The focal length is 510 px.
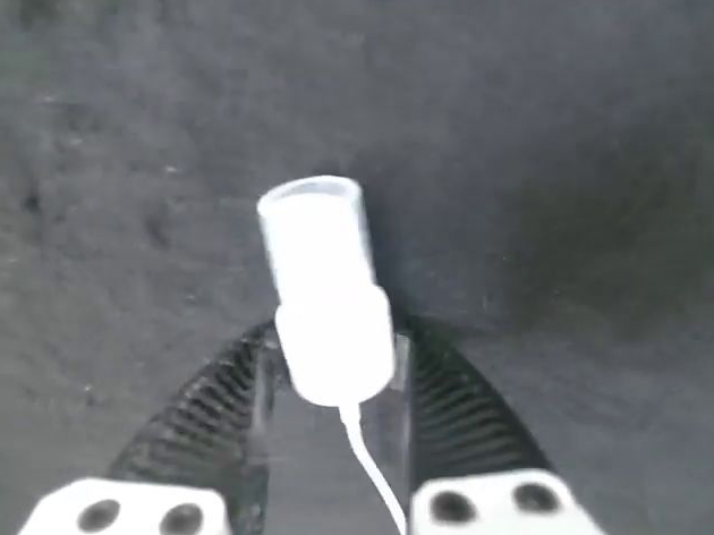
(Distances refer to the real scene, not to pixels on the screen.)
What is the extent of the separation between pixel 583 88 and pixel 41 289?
126 mm

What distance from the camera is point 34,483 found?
177 mm

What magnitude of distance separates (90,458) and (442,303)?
127 millimetres

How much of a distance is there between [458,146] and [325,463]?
0.344 feet

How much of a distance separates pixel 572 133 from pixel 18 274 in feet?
0.411

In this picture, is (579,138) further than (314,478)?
No

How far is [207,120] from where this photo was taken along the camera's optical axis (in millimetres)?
96

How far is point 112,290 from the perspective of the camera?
0.123 meters

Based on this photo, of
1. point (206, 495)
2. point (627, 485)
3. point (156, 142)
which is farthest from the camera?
point (627, 485)

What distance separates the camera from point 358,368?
0.363 feet

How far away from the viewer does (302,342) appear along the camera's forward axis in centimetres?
10.7

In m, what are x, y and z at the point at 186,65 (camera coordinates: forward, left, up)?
(0.091, 0.030, 0.036)

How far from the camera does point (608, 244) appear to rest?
0.103m

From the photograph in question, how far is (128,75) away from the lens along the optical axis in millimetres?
93

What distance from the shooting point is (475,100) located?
8.9 cm

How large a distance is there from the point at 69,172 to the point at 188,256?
28mm

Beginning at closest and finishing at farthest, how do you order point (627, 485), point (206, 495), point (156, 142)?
point (206, 495)
point (156, 142)
point (627, 485)

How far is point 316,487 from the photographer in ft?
0.534

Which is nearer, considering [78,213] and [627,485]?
[78,213]

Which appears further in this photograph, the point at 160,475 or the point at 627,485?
the point at 627,485

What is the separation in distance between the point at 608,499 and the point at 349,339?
10.7 centimetres

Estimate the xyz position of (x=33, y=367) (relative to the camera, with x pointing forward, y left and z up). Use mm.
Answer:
(142, 88, -27)

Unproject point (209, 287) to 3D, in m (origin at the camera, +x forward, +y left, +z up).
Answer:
(0.120, 0.034, -0.005)
